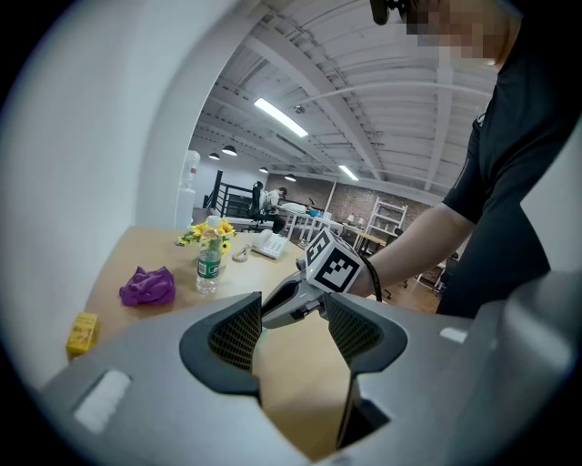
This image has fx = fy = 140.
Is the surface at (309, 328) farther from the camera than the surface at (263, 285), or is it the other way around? The surface at (263, 285) is the farther one.
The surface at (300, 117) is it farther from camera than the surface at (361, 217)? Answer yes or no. No
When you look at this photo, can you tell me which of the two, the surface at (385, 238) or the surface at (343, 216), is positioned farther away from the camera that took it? The surface at (343, 216) is the farther one.
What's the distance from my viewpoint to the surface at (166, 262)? Close to 0.38 m.
